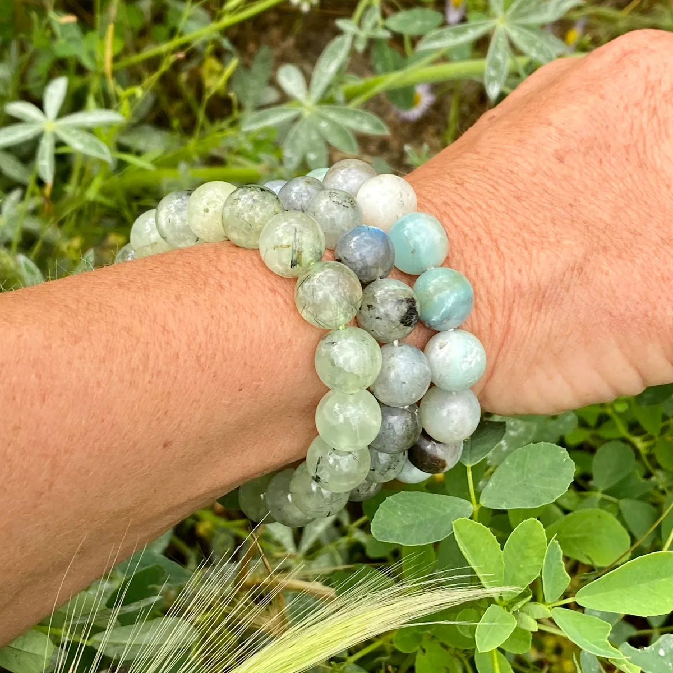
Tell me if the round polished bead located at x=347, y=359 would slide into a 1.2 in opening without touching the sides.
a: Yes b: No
a

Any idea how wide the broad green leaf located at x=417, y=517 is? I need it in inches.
0.4 in

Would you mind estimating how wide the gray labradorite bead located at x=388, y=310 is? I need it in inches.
0.5 in

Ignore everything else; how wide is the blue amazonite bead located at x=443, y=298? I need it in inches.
0.5 in

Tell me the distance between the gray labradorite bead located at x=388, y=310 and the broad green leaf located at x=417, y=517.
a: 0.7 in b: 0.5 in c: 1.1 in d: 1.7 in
d

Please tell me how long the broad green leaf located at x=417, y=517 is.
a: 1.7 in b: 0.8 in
b

